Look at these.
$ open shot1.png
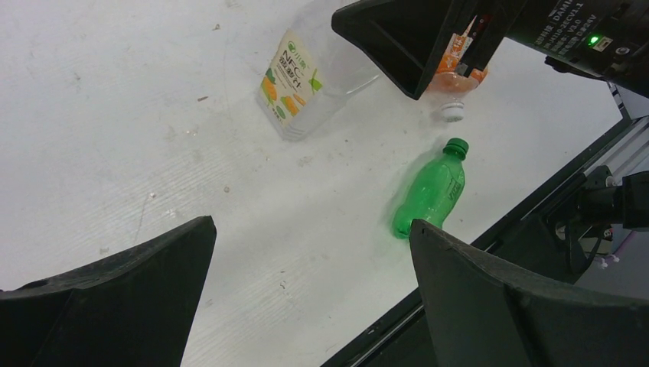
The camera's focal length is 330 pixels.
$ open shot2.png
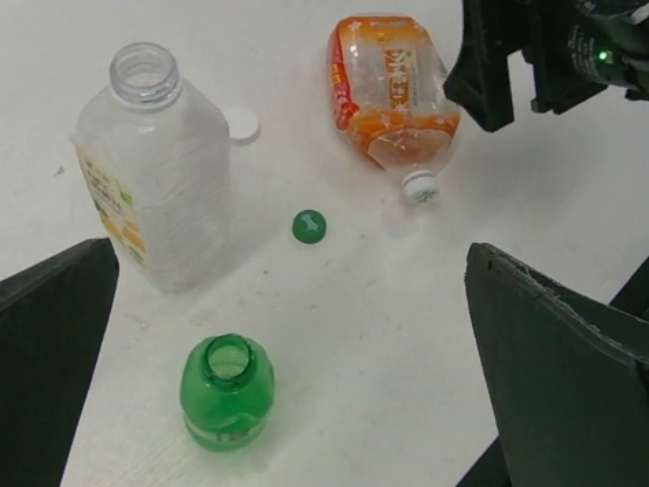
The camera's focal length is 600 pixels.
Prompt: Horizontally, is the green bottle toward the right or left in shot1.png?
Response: Right.

